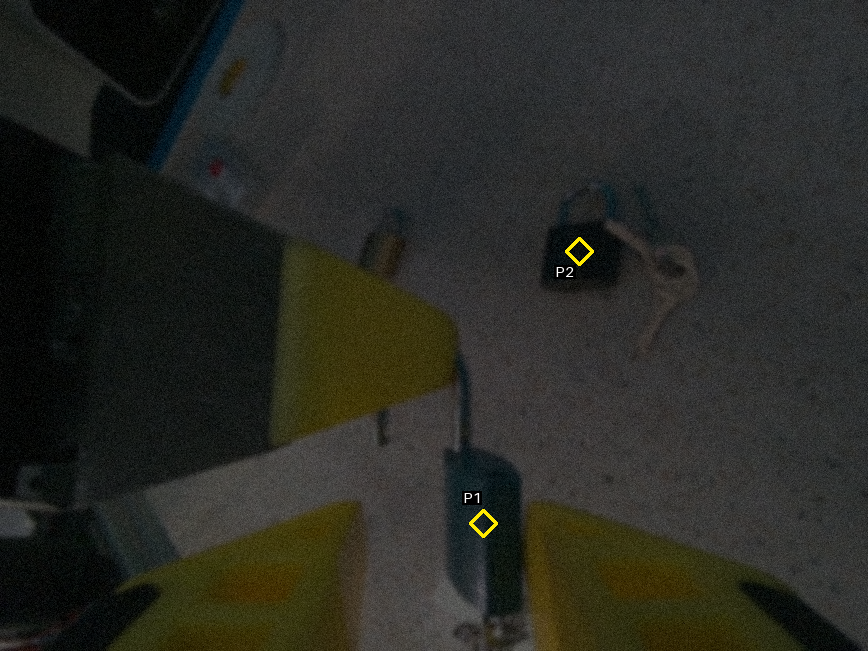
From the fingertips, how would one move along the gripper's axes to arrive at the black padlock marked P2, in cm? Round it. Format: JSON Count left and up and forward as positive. {"left_cm": -6, "up_cm": 0, "forward_cm": 15}
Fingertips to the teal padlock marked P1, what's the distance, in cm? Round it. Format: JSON {"value_cm": 1}
